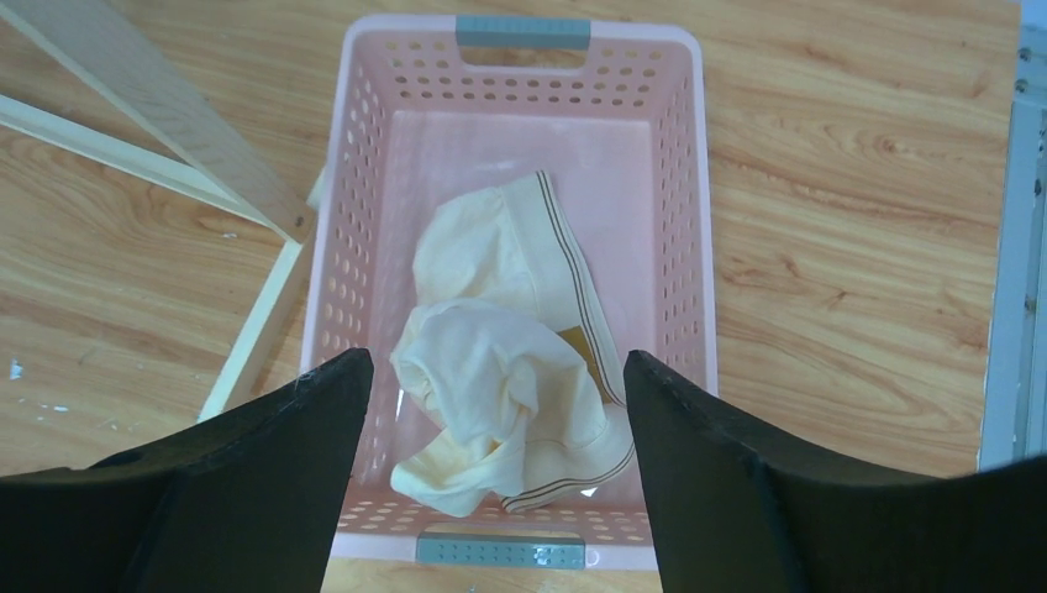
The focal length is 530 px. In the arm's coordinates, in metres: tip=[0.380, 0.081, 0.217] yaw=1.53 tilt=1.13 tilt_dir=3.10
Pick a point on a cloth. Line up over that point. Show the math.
Cloth: pixel (506, 365)
Going straight down, the gripper lands at: (504, 390)
Error right in the picture ≈ 0.002 m
Error up in the picture ≈ 0.011 m
Picture right, in the arm's axes = (cos(yaw), sin(yaw)) = (cos(1.53), sin(1.53)) = (0.041, 0.999)
Picture up, in the arm's axes = (-sin(yaw), cos(yaw)) = (-0.999, 0.041)
Move = error right × picture right + error up × picture up = 0.002 × (0.041, 0.999) + 0.011 × (-0.999, 0.041) = (-0.011, 0.002) m
Goal = tip + move = (0.380, 0.081) + (-0.011, 0.002) = (0.369, 0.083) m
Distance to move = √((-0.011)² + 0.002²) = 0.011 m
Lined up before moving (within 0.02 m)? 0.011 < 0.02, so yes
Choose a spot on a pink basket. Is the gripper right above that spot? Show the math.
Pink basket: pixel (448, 126)
Going straight down, the gripper lands at: (504, 390)
Error right in the picture ≈ -0.045 m
Error up in the picture ≈ 0.197 m
Picture right, in the arm's axes = (cos(yaw), sin(yaw)) = (cos(1.53), sin(1.53)) = (0.041, 0.999)
Picture up, in the arm's axes = (-sin(yaw), cos(yaw)) = (-0.999, 0.041)
Move = error right × picture right + error up × picture up = -0.045 × (0.041, 0.999) + 0.197 × (-0.999, 0.041) = (-0.199, -0.037) m
Goal = tip + move = (0.380, 0.081) + (-0.199, -0.037) = (0.181, 0.044) m
Distance to move = √((-0.199)² + (-0.037)²) = 0.202 m
Lined up (within 0.02 m)? 0.202 ≥ 0.02, so no
